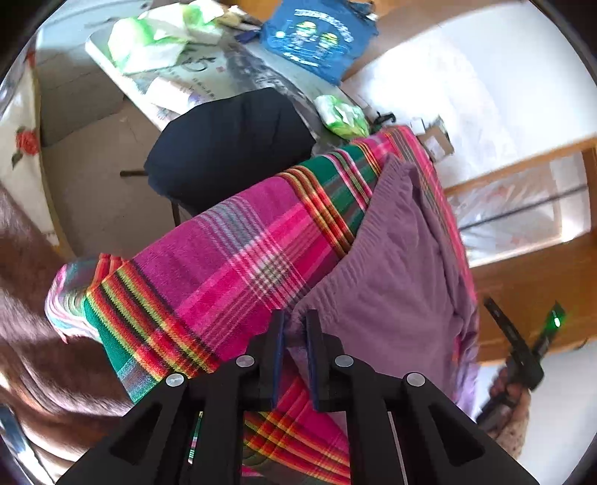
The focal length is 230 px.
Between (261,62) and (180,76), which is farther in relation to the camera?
(261,62)

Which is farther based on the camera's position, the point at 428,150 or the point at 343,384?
the point at 428,150

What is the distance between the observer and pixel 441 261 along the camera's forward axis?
325 mm

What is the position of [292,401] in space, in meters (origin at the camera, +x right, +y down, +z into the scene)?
(-0.003, 0.087, 0.119)

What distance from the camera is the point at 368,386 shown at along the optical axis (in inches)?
2.51

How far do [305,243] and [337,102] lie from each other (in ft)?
1.423

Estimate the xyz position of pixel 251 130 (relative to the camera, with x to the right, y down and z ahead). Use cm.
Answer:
(-6.0, -16.6, 26.5)

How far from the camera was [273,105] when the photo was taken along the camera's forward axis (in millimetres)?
288

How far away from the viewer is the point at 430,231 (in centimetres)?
31.6

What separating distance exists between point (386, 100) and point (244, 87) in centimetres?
121.4

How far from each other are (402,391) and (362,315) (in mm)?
108

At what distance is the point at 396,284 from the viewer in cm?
20.9

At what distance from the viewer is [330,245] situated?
0.560 ft

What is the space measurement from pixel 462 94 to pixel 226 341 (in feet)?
5.088

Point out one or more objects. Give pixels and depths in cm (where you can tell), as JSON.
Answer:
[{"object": "blue printed tote bag", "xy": [317, 37]}, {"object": "soft purple knit garment", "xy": [392, 269], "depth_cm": 21.1}, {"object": "cluttered table", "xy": [209, 71], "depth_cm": 27.4}]

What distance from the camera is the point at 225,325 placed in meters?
0.107

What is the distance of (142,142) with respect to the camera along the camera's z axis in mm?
657

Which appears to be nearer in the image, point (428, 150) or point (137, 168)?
point (137, 168)
